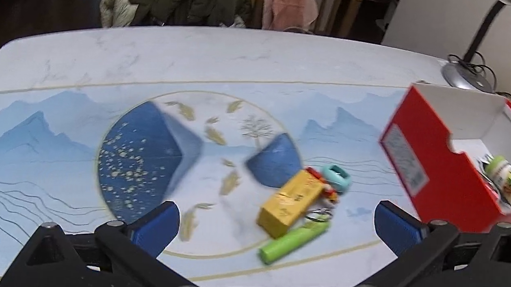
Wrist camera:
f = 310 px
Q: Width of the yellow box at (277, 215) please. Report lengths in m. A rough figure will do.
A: 0.03 meters.
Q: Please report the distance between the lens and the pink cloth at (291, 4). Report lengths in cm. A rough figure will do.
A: 114 centimeters.
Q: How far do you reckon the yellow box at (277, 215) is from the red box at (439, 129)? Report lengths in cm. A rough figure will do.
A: 22 centimeters.
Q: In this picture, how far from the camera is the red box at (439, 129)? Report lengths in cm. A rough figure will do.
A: 33 centimeters.
